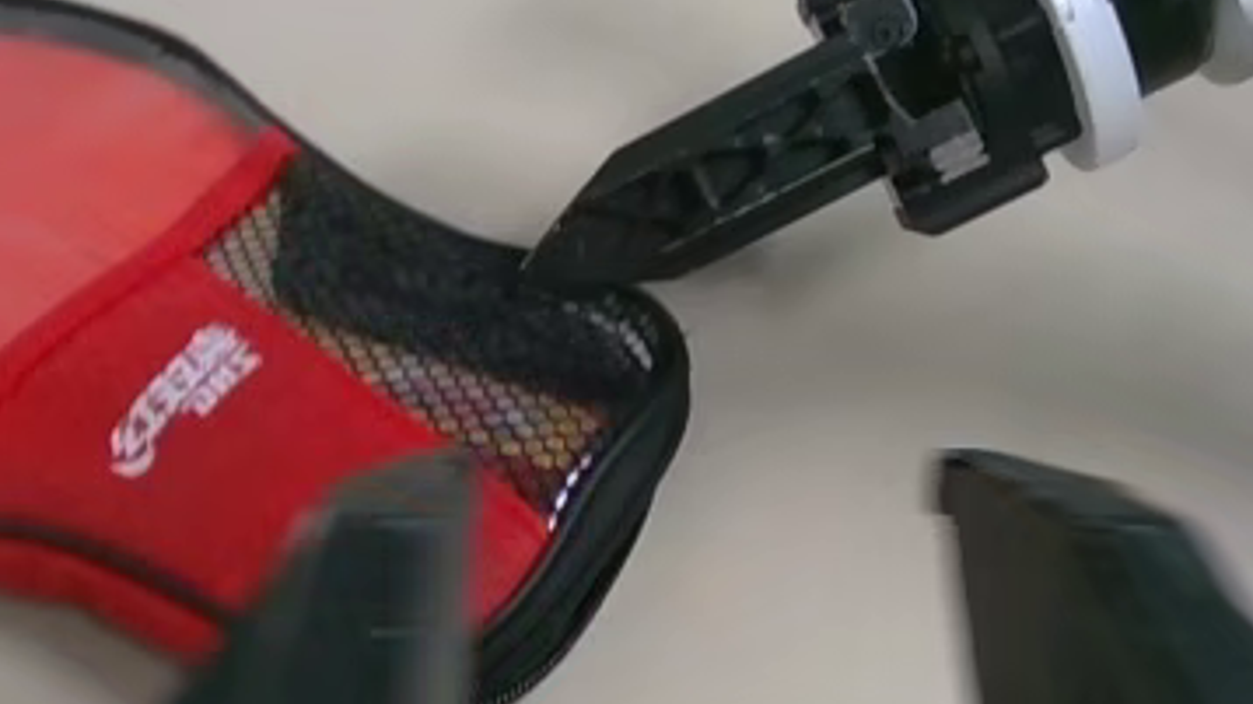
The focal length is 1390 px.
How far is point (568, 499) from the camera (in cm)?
26.6
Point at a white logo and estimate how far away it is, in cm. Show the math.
Position in the image: (218, 355)
Endpoints: (114, 461), (240, 335)
Apparent size = sqrt((240 - 114)^2 + (461 - 335)^2) = 178 px
Physical size ≈ 3.7 cm
Depth = focal length * physical size / apparent size = 1390 * 3.7 / 178 = 28.9 cm
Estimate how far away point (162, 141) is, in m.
0.34
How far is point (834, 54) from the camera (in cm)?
26.1
